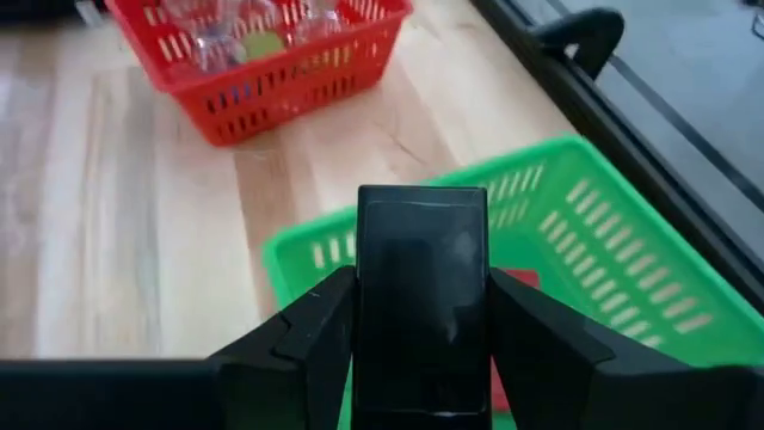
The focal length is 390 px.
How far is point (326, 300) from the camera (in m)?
0.083
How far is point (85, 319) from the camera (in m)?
0.179
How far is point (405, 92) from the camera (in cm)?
28.2
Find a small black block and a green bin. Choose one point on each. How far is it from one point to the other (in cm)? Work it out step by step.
Small black block: at (420, 258), depth: about 10.0 cm
Green bin: at (621, 275), depth: about 17.3 cm
Offset across the image: about 9.9 cm
Depth offset = 17.3 - 10.0 = 7.3 cm
Straight-line distance = sqrt(offset across the image^2 + depth offset^2) = sqrt(9.9^2 + 7.3^2) = 12.3 cm
